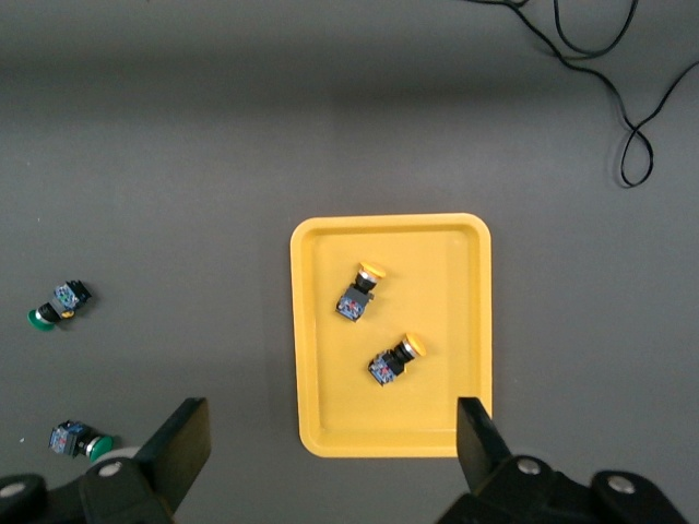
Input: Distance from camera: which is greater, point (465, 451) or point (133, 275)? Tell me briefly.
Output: It would be point (133, 275).
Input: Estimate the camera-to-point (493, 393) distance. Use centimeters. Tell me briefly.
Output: It's 59.6 cm away.
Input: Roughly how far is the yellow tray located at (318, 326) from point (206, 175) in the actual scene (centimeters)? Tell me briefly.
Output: I get 26.7 cm.
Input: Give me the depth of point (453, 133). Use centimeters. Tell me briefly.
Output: Its depth is about 57.0 cm.
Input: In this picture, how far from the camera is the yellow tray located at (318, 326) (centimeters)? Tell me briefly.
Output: 60.2 cm from the camera.
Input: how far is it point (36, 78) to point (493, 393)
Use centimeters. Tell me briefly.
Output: I'd say 79.3 cm.
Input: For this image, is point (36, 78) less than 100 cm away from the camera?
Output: yes
